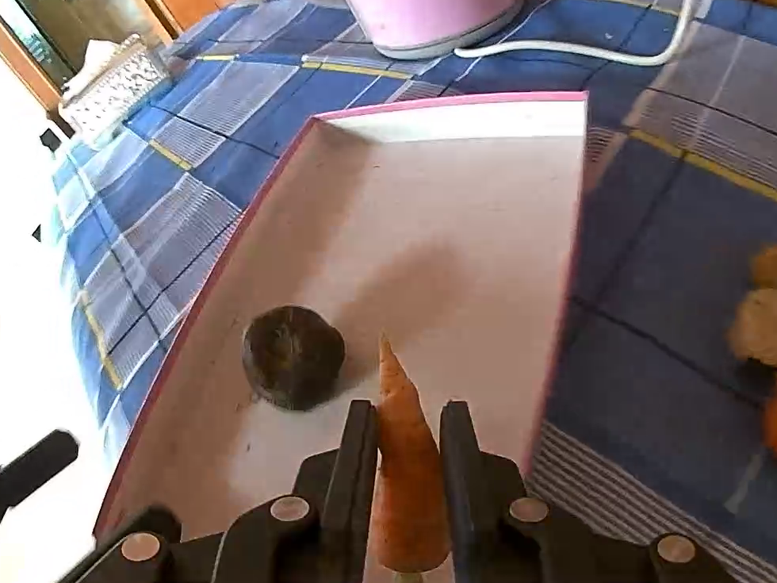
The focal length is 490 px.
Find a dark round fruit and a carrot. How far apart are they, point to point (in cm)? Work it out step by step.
Dark round fruit: at (292, 352), depth ≈ 20.6 cm
Carrot: at (411, 523), depth ≈ 10.6 cm
Gap in the image plane ≈ 5.7 cm
Depth gap = 20.6 − 10.6 = 10.0 cm
Straight-line distance = √(gap in the image plane² + depth gap²) = √(5.7² + 10.0²) = 11.5 cm
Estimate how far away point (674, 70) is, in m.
0.260
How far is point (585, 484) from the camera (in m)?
0.161
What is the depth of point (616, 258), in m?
0.207
